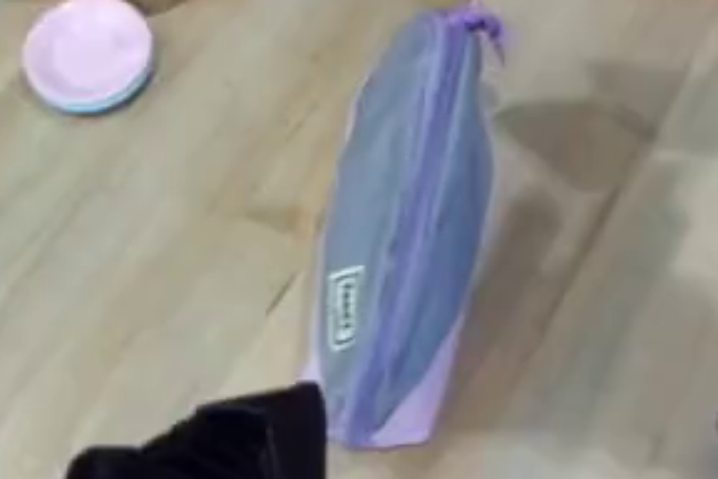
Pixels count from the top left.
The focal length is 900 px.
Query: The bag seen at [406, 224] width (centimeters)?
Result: ~7.8 cm
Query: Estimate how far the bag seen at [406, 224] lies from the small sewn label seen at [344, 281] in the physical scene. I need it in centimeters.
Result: ~4.1 cm
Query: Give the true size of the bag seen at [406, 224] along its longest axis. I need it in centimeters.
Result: ~21.8 cm
